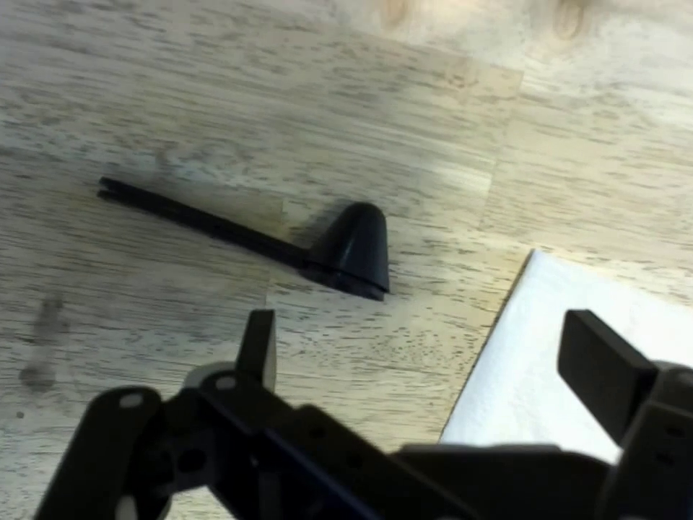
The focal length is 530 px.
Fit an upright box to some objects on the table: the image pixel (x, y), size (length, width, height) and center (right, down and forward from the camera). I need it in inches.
1. black plastic part: [351, 257]; [4.3, 1.3, 0.9]; [-1.5, -0.4, 7.7] in

